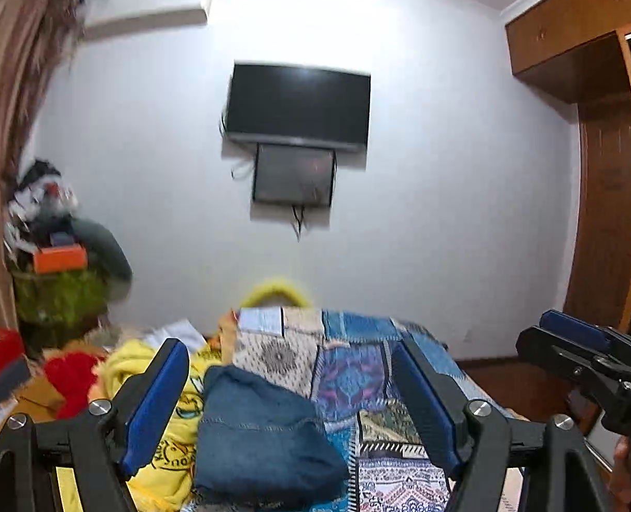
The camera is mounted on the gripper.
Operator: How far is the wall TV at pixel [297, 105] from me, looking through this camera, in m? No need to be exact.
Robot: The wall TV at pixel [297, 105] lies at roughly 1.49 meters from the camera.
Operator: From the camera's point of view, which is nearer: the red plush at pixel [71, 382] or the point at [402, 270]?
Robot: Comparing the red plush at pixel [71, 382] with the point at [402, 270], the nearer to the camera is the red plush at pixel [71, 382].
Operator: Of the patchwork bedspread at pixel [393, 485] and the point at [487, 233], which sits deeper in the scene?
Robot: From the camera's viewpoint, the farther of the patchwork bedspread at pixel [393, 485] and the point at [487, 233] is the point at [487, 233].
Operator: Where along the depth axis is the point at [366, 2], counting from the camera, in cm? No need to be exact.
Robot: Seen from the camera, the point at [366, 2] lies at a depth of 147 centimeters.
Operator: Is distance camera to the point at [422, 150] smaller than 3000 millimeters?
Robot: yes
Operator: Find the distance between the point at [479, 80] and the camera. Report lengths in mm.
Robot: In this image, the depth of the point at [479, 80] is roughly 1631 millimeters.
